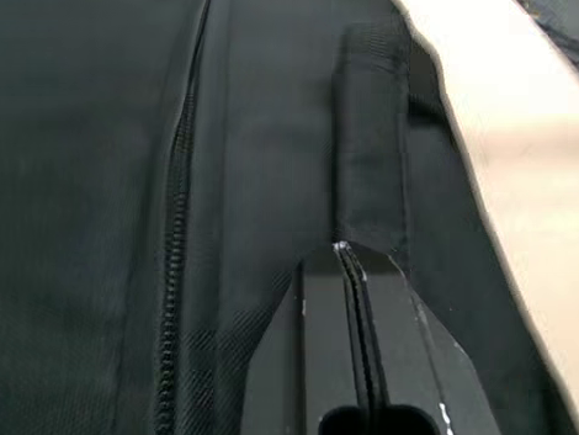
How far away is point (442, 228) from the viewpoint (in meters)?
0.123

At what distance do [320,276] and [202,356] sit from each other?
0.086 ft

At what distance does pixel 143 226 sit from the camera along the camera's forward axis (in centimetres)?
10.6

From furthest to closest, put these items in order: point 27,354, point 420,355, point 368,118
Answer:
point 368,118, point 27,354, point 420,355

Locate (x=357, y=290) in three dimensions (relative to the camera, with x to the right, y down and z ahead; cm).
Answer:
(1.0, 1.1, 7.4)

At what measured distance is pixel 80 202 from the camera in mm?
115

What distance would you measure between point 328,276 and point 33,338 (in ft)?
0.189

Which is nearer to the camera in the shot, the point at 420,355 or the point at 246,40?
the point at 420,355

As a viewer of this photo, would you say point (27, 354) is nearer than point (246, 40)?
Yes

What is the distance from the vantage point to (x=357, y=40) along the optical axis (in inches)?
6.39

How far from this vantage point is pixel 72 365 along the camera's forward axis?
0.087m

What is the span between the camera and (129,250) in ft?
0.338

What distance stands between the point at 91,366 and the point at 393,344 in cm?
5.5

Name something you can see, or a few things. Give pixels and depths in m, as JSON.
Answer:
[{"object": "zipper", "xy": [175, 224], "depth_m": 0.104}, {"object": "short black fabric handle", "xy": [373, 137], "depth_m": 0.130}]

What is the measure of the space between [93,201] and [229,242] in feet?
0.119

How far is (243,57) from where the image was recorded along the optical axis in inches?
6.45

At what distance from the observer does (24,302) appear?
0.096 meters

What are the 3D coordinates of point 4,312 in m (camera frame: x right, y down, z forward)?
(-0.056, 0.019, 0.094)
